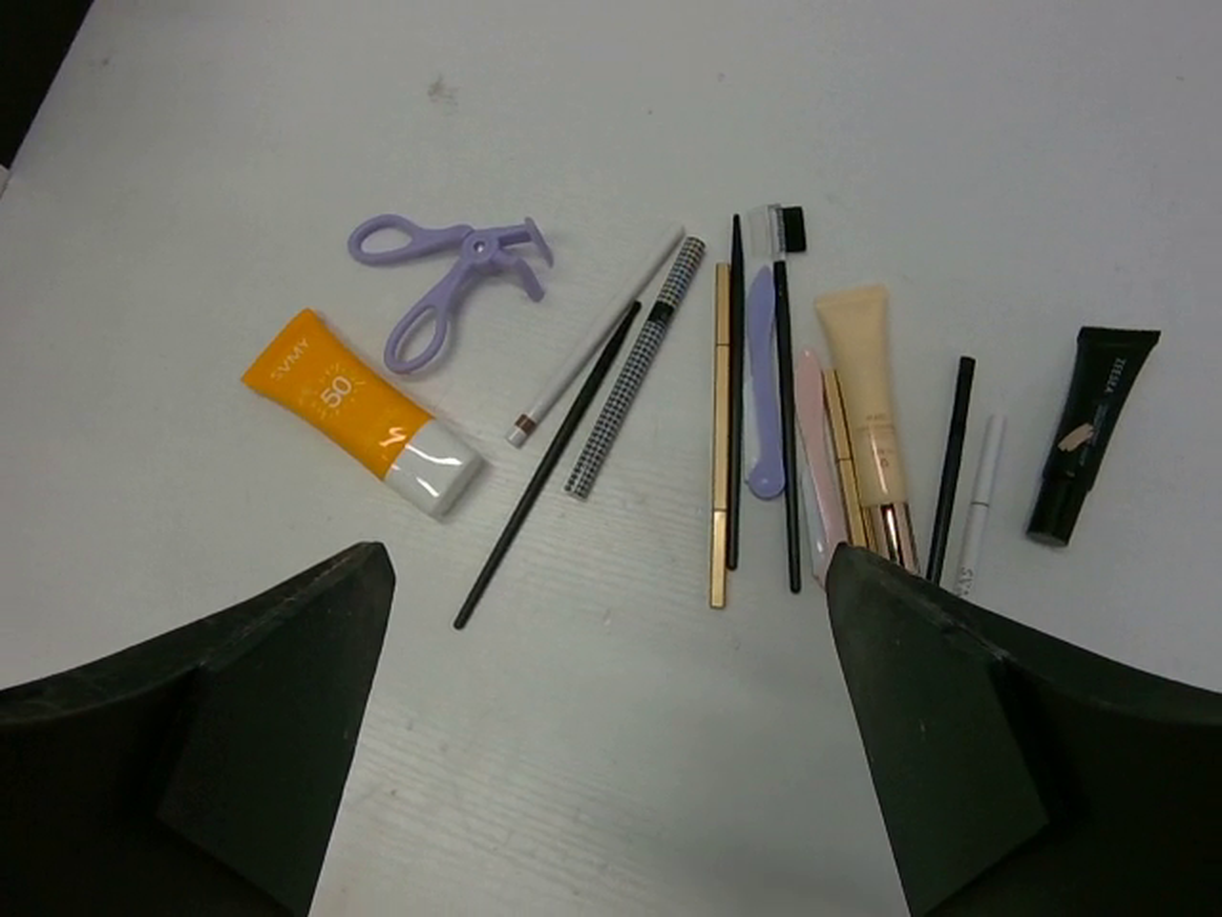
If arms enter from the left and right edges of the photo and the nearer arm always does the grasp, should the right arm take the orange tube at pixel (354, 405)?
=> No.
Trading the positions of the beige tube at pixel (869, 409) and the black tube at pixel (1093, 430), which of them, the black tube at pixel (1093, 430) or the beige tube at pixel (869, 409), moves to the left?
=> The black tube.
